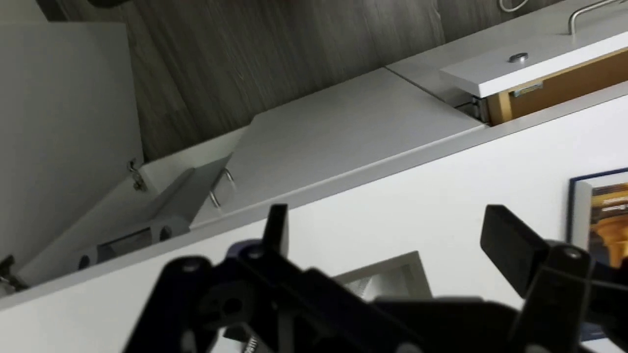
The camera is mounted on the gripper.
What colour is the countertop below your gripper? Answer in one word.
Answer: White.
Can you tell me which is farther away, the hinge @ <138, 180> or the spot at pixel <144, 286>?
Answer: hinge @ <138, 180>
how far away is the spot at pixel <33, 296> from the camera in this shot
(Unit: inches)
Answer: 21.3
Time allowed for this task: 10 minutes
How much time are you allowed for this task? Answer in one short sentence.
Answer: You are allowed 10 minutes for this task.
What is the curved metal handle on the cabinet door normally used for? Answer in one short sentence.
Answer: It is used for pulling the cabinet door open or pushing it closed.
Give me the direct distance from the spot at pixel <290, 115> to the hinge @ <138, 180>. (Unit: inches)
Answer: 24.5
Checking: how far is the spot at pixel <128, 107> from my camera right now? (Unit: inches)
Answer: 47.8
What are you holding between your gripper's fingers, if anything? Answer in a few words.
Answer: Nothing, the gripper is empty.
